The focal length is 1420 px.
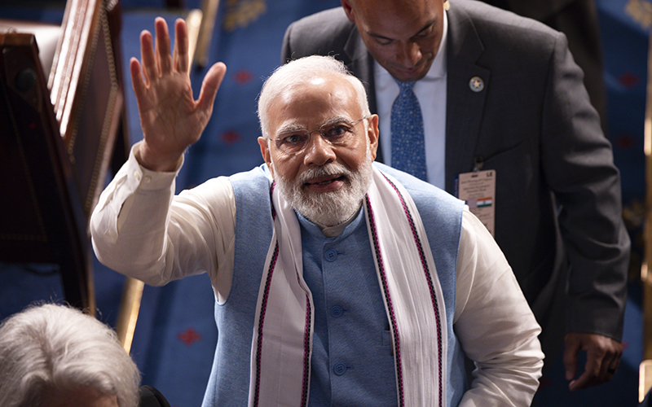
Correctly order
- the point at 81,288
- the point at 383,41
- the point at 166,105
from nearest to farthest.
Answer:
the point at 166,105
the point at 383,41
the point at 81,288

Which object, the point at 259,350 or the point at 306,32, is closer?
the point at 259,350

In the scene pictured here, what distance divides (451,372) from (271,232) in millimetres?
565

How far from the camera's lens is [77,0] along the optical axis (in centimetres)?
568

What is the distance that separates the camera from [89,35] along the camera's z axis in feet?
18.3

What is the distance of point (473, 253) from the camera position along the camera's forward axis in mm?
3289

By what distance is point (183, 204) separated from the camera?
10.7 ft

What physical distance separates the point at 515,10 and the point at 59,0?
3675mm

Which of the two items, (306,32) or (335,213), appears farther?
(306,32)

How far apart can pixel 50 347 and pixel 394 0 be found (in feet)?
4.57

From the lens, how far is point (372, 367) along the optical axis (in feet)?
10.7

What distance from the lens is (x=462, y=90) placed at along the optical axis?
414 centimetres

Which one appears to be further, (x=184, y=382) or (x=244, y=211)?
(x=184, y=382)

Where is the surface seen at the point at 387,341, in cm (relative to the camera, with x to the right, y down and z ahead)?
(14, 31, 322)

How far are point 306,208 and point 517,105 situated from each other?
1157mm

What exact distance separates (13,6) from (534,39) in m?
5.16

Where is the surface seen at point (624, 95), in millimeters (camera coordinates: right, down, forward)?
(1590, -575, 7562)

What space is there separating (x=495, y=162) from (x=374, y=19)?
27.1 inches

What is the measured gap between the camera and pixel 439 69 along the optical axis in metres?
4.19

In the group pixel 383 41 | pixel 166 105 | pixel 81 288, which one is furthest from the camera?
pixel 81 288

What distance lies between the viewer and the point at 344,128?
3.23 meters

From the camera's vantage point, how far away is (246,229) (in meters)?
3.30

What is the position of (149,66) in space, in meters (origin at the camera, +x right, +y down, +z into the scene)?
(-0.36, -0.28, 2.87)
